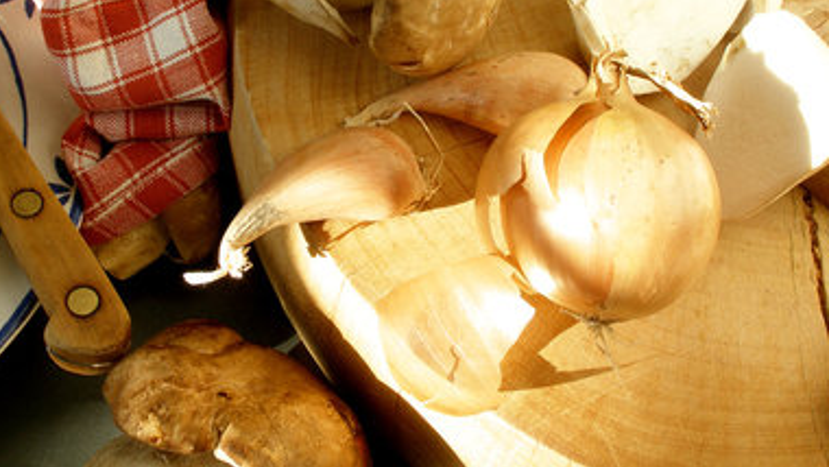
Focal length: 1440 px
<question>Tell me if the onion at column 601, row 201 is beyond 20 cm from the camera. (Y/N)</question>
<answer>Y.</answer>
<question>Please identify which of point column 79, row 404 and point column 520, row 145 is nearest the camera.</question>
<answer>Point column 520, row 145.</answer>
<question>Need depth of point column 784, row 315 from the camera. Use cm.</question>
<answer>~44.3 cm.</answer>
